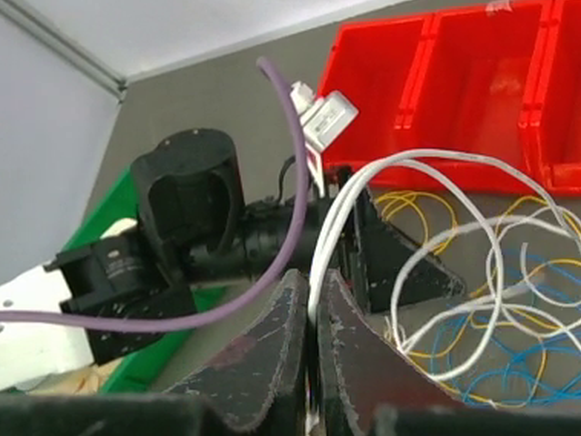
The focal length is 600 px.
Q1. Between the spot at pixel (40, 336) and the spot at pixel (215, 40), what's closest to the camera?
A1. The spot at pixel (40, 336)

Q2. The spot at pixel (486, 51) vs the spot at pixel (192, 346): is the first one farther from the camera? Answer yes or no.
A2. No

Q3. Could you tell me how far apart the spot at pixel (40, 336) and the spot at pixel (95, 59) really are in inches?
A3. 31.1in

Q4. How much greater is the camera distance to the spot at pixel (89, 74) than to the spot at pixel (488, 264) in inches?
A4. 20.7in

Q5. So how far away from us is the spot at pixel (95, 59) in this picture in inches?
A5. 42.0in

Q6. how far apart the spot at pixel (486, 51) and the spot at pixel (215, 40)
Use inches.
A6. 19.1in

